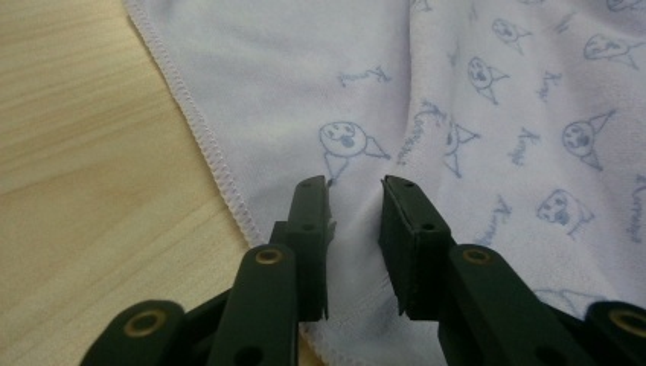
Between pixel 450,90 and pixel 261,327, the one lying at greater depth is pixel 450,90.
A string stretched from pixel 153,247 to pixel 422,54 would measure fourteen centimetres.
Measured point to point, pixel 450,90 and pixel 195,337 are fourteen centimetres apart.
The nearer to the camera, of pixel 195,337 and pixel 235,256, is pixel 195,337.
